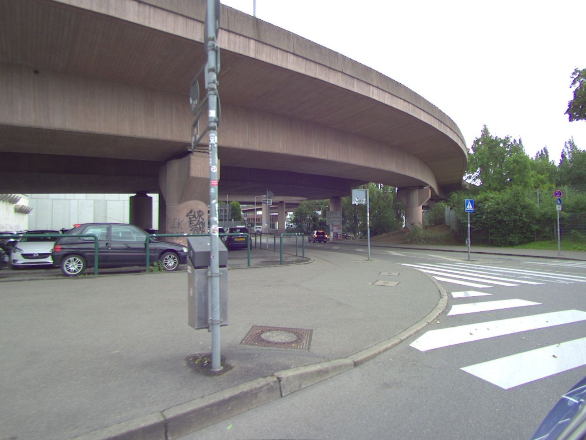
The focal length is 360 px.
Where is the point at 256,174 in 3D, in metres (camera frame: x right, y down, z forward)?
(-3.35, -3.95, 32.58)

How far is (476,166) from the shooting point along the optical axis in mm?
63202

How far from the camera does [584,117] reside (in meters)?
21.0

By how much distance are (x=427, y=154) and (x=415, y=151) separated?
3150 mm

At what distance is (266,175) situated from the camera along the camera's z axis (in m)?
33.7

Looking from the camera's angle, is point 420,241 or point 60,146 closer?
point 60,146

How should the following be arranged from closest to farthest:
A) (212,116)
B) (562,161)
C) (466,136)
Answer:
(212,116)
(466,136)
(562,161)

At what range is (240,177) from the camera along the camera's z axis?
31204mm

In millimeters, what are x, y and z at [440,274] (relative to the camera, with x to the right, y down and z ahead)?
(4394, 1572, 11034)

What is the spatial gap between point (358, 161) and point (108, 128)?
15.9 metres

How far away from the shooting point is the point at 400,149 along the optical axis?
3071cm

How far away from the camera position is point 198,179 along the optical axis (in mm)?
16042

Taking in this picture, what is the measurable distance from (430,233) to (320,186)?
1294 cm

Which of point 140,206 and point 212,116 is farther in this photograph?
point 140,206

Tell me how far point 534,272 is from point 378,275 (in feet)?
19.5

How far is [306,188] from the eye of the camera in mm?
42508

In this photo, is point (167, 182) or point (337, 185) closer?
point (167, 182)

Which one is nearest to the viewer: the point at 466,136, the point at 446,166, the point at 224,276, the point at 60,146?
the point at 224,276

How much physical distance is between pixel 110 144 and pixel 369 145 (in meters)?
17.1

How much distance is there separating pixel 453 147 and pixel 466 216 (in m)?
6.20

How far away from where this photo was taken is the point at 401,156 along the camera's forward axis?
101 feet

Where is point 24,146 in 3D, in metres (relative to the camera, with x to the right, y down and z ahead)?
(-10.85, -2.84, 14.32)

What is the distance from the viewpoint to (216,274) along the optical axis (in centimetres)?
903
